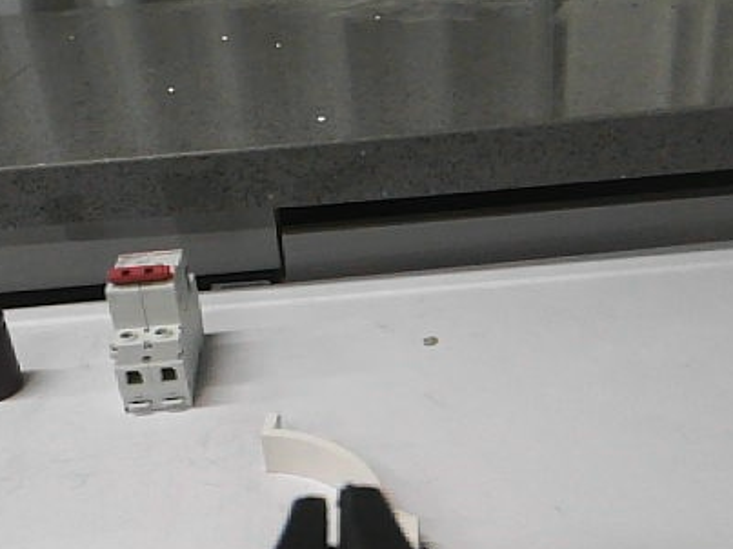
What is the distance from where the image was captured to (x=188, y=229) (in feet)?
1.829

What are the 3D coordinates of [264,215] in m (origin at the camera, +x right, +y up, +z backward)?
(-0.063, 0.037, -0.555)

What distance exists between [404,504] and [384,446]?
0.140 ft

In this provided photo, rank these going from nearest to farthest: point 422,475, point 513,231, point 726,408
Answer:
point 422,475
point 726,408
point 513,231

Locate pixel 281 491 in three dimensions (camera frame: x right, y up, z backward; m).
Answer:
(-0.038, -0.098, -0.397)

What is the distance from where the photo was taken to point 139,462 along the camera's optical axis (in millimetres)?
422

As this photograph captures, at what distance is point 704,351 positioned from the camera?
480 mm

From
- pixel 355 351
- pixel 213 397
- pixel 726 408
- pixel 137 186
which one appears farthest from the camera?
pixel 137 186

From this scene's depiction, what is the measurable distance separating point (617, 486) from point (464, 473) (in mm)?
65

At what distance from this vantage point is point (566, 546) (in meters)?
0.358

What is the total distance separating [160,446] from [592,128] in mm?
309

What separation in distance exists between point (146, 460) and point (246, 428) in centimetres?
5.1

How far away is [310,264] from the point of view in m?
0.576

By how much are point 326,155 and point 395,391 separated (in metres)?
0.155

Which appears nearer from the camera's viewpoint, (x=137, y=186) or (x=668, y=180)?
(x=137, y=186)

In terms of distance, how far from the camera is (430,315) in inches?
20.95

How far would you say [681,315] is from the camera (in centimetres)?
51.4

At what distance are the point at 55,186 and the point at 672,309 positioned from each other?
366 millimetres

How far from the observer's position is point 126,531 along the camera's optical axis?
0.378 metres

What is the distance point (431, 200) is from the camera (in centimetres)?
58.1

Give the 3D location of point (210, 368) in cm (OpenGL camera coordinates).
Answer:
(-8.7, -5.2, -49.4)

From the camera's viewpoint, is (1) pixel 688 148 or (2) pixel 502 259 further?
(2) pixel 502 259

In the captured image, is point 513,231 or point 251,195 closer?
point 251,195
